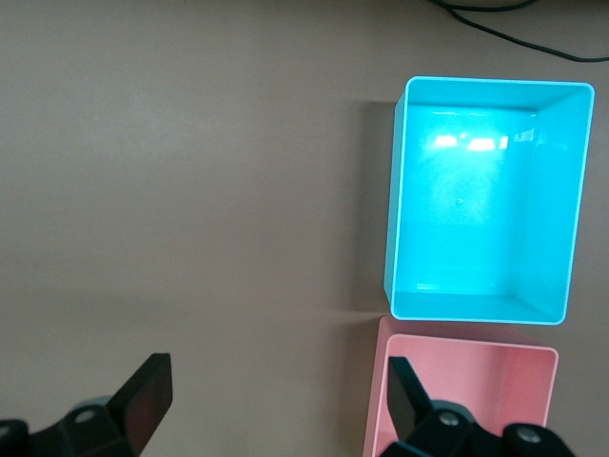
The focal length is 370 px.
Q: How far do you reckon the surface at (6, 346) is from the surface at (517, 255) in metres? Tell me briefly.
A: Straight line: 0.869 m.
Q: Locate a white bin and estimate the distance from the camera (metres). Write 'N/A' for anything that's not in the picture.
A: N/A
Q: the surface at (120, 318) further than 0.31 m from cam
Yes or no?
A: yes
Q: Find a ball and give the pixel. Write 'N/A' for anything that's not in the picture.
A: N/A
